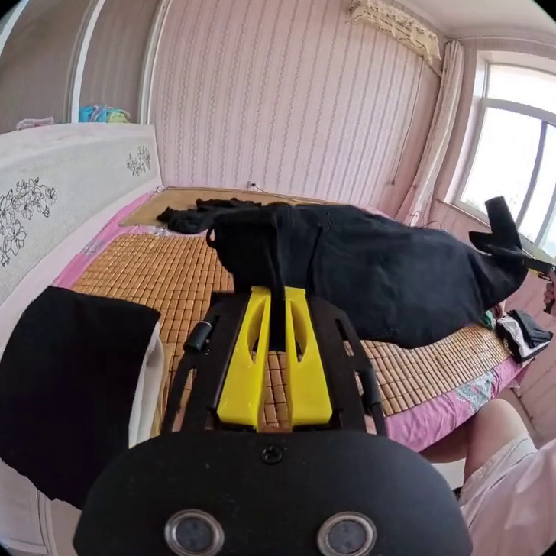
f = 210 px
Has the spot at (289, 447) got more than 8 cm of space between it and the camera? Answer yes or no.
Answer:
no
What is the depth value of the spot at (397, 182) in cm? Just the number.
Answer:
226
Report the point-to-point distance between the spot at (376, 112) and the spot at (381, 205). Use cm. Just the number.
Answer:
112
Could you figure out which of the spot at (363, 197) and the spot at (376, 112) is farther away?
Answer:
spot at (363, 197)
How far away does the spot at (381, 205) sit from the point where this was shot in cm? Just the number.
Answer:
244
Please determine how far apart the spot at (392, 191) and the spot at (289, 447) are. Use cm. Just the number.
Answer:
292
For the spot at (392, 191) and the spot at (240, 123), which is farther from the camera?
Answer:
spot at (392, 191)
